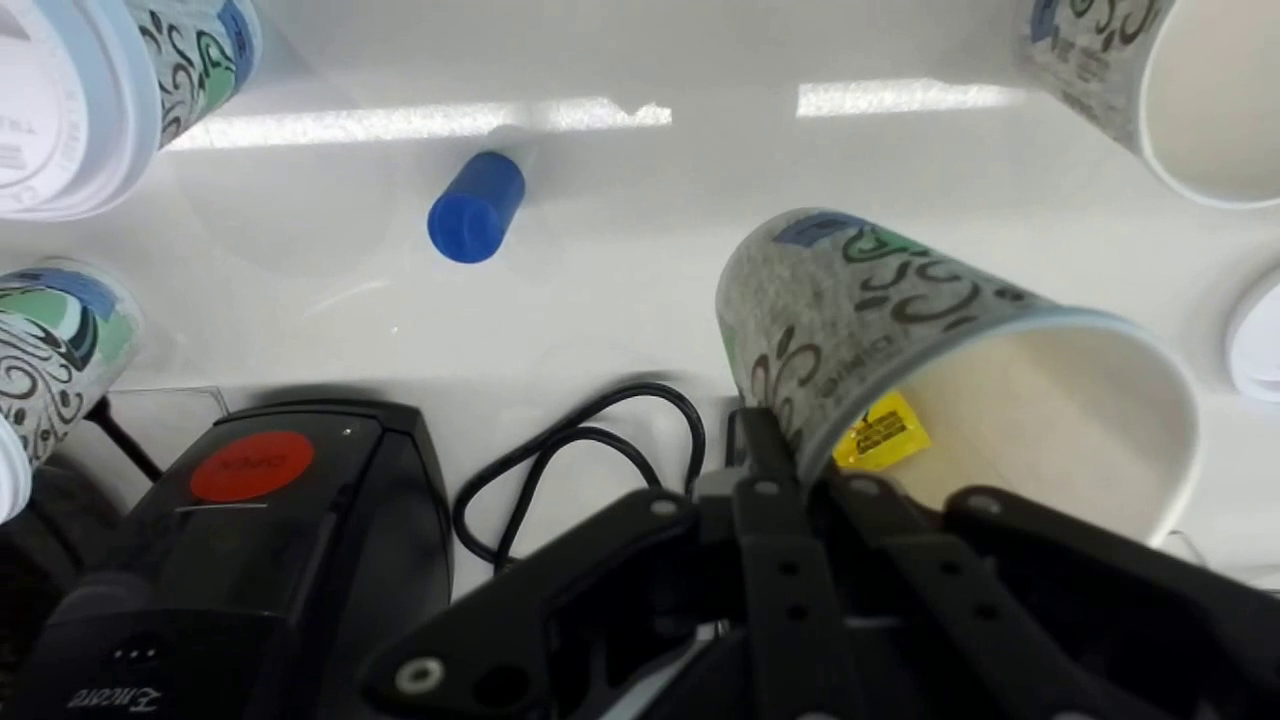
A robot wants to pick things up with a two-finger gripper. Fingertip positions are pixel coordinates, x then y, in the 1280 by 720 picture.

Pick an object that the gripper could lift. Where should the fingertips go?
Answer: [[426, 168], [531, 238]]

